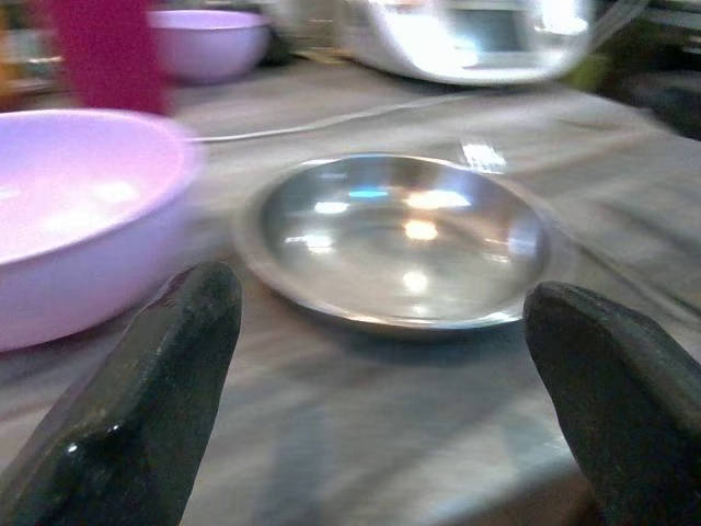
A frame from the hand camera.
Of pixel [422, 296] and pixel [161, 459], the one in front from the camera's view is pixel [161, 459].
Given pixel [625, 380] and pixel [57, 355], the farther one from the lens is pixel [57, 355].
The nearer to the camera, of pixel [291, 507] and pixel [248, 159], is pixel [291, 507].
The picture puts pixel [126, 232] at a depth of 143 mm.
